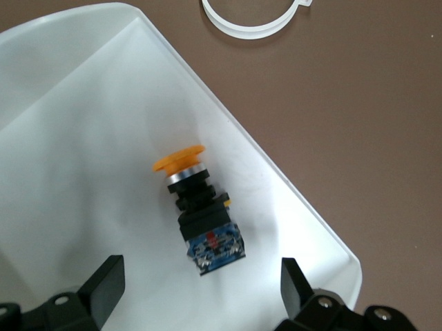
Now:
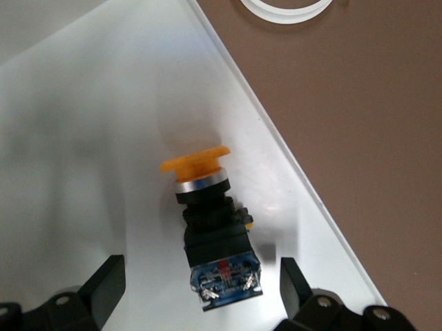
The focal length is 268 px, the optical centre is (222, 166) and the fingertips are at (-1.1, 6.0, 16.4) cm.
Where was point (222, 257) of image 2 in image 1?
[209, 230]
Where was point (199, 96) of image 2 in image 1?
[178, 110]
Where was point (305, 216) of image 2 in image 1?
[277, 193]
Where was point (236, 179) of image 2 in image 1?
[216, 171]
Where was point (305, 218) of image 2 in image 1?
[277, 195]
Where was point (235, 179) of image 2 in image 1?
[216, 171]
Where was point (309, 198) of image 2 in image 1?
[278, 178]
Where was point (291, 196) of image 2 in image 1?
[263, 179]
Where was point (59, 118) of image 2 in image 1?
[70, 148]
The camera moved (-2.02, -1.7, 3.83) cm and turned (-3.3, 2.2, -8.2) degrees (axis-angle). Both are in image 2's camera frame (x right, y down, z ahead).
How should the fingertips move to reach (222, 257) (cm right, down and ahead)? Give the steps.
In image 1: (209, 230)
Lens distortion: small
With the camera's turn undone = (209, 230) rotated by (3.3, -2.2, 8.2) degrees = (191, 211)
Shift in y = 211 - 257 = -46 px
Pixels from centre = 211 - 166 = 45 px
Depth = (focal length * move down - pixels from centre * move ahead) / shift = (268 * (-1.7) - 45 * 3.83) / (-46) = (-455.6 - 172.35) / (-46) = -627.95 / (-46) = 13.7 cm
Right of the camera = (x - centre x) * depth / focal length = (222 - 222) * 13.7 / 268 = 0.0 cm
Down from the camera = (y - centre y) * depth / focal length = (257 - 166) * 13.7 / 268 = 4.7 cm
Offset = (right, down, depth) - fingertips = (0.0, 4.7, 13.7) - (-1.1, 6.0, 16.4) = (1.1, -1.3, -2.7) cm
Would the fingertips close on that exact spot? maybe
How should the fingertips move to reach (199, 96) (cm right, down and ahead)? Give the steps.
In image 1: (178, 110)
Lens distortion: small
With the camera's turn undone = (178, 110) rotated by (3.3, -2.2, 8.2) degrees = (176, 87)
Shift in x = 176 - 199 = -23 px
Pixels from centre = 176 - 222 = -46 px
Depth = (focal length * move right - pixels from centre * move ahead) / shift = (268 * (-2.02) - (-46) * 3.83) / (-23) = (-541.36 - (-176.18)) / (-23) = -365.18 / (-23) = 15.9 cm
Right of the camera = (x - centre x) * depth / focal length = (199 - 222) * 15.9 / 268 = -1.4 cm
Down from the camera = (y - centre y) * depth / focal length = (96 - 166) * 15.9 / 268 = -4.2 cm
Offset = (right, down, depth) - fingertips = (-1.4, -4.2, 15.9) - (-1.1, 6.0, 16.4) = (-0.3, -10.2, -0.5) cm
Would the fingertips close on that exact spot? no
